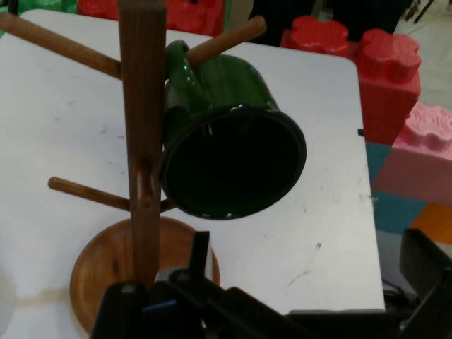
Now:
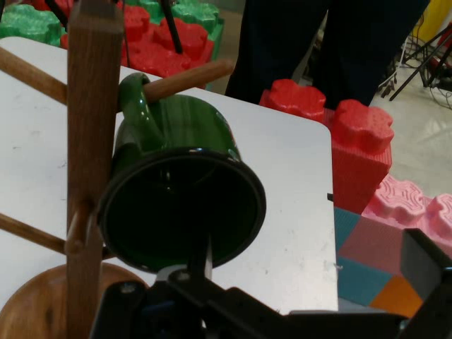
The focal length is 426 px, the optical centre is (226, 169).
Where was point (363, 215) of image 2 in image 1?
[394, 145]
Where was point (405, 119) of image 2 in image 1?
[432, 41]
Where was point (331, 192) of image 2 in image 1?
[362, 127]
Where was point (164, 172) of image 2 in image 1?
[206, 127]
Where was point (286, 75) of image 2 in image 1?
[306, 10]
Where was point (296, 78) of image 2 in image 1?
[315, 12]
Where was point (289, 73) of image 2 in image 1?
[309, 8]
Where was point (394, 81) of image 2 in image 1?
[417, 2]
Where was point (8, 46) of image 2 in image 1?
[30, 20]
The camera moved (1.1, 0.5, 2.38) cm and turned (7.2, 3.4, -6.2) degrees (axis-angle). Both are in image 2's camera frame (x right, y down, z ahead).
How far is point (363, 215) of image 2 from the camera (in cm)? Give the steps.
Match in image 1: (394, 145)
Lens distortion: small
Without the rotation = (394, 145) rotated by (-7.2, -3.4, 6.2) degrees = (365, 215)
Shift in x = 365 - 363 = 2 px, too small to triangulate
Estimated depth: about 98.2 cm
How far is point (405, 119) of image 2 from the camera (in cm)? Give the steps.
Match in image 1: (432, 41)
Lens distortion: small
Without the rotation = (432, 41) rotated by (-7.2, -3.4, 6.2) degrees = (406, 120)
Shift in x = 406 - 405 = 1 px, too small to triangulate
Estimated depth: about 206.2 cm
